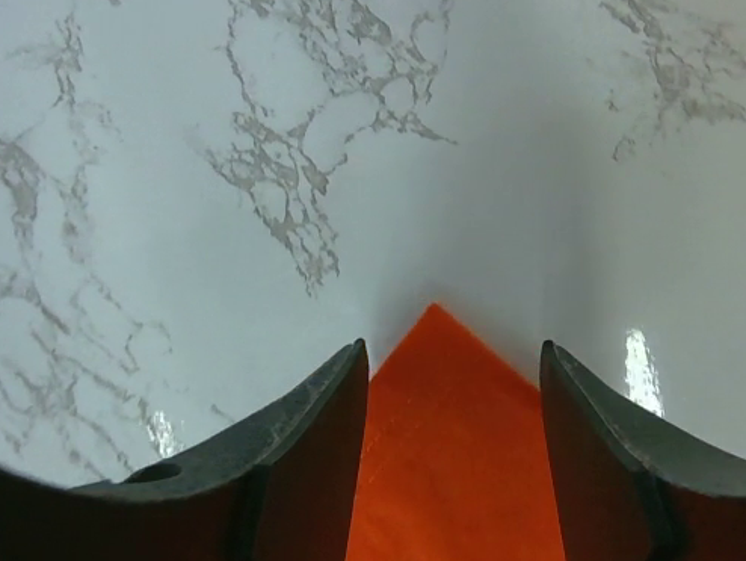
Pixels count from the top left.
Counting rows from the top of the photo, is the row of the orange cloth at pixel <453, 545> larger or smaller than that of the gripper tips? Larger
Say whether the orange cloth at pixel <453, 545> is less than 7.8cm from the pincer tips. Yep
